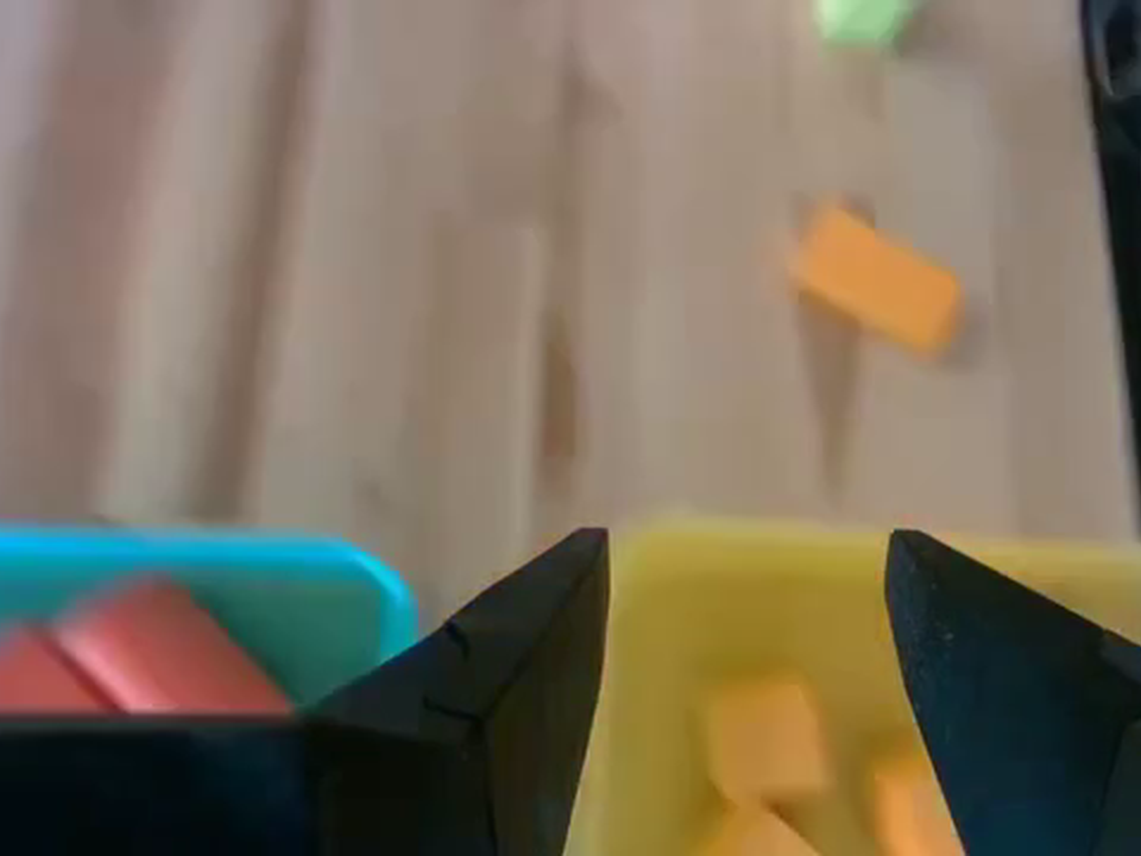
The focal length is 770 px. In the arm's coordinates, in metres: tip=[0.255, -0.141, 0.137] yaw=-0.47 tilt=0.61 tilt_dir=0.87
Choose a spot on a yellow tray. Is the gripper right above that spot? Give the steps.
Yellow tray: pixel (745, 598)
Where the gripper would land: (649, 600)
Gap right in the picture ≈ 0.033 m
Gap up in the picture ≈ 0.001 m
Picture right, in the arm's axes = (cos(yaw), sin(yaw)) = (cos(-0.47), sin(-0.47)) = (0.892, -0.453)
Picture up, in the arm's axes = (-sin(yaw), cos(yaw)) = (0.453, 0.892)
Move = gap right × picture right + gap up × picture up = 0.033 × (0.892, -0.453) + 0.001 × (0.453, 0.892) = (0.030, -0.014) m
New position = tip + move = (0.255, -0.141) + (0.030, -0.014) = (0.285, -0.155) m
Distance to move = √(0.030² + (-0.014)²) = 0.033 m
Lined up (within 0.02 m)? 0.033 ≥ 0.02, so no
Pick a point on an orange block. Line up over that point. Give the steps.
Orange block: pixel (861, 272)
Where the gripper would land: (649, 600)
Gap right in the picture ≈ 0.076 m
Gap up in the picture ≈ 0.118 m
Picture right, in the arm's axes = (cos(yaw), sin(yaw)) = (cos(-0.47), sin(-0.47)) = (0.892, -0.453)
Picture up, in the arm's axes = (-sin(yaw), cos(yaw)) = (0.453, 0.892)
Move = gap right × picture right + gap up × picture up = 0.076 × (0.892, -0.453) + 0.118 × (0.453, 0.892) = (0.121, 0.071) m
New position = tip + move = (0.255, -0.141) + (0.121, 0.071) = (0.376, -0.070) m
Distance to move = √(0.121² + 0.071²) = 0.140 m
Lined up before the move (within 0.02 m)? 0.140 ≥ 0.02, so no
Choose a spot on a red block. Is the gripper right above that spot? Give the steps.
Red block: pixel (143, 640)
Where the gripper would land: (649, 600)
Gap right in the picture ≈ -0.142 m
Gap up in the picture ≈ -0.013 m
Picture right, in the arm's axes = (cos(yaw), sin(yaw)) = (cos(-0.47), sin(-0.47)) = (0.892, -0.453)
Picture up, in the arm's axes = (-sin(yaw), cos(yaw)) = (0.453, 0.892)
Move = gap right × picture right + gap up × picture up = -0.142 × (0.892, -0.453) + (-0.013) × (0.453, 0.892) = (-0.133, 0.053) m
New position = tip + move = (0.255, -0.141) + (-0.133, 0.053) = (0.122, -0.088) m
Distance to move = √((-0.133)² + 0.053²) = 0.143 m
Lined up (within 0.02 m)? 0.143 ≥ 0.02, so no
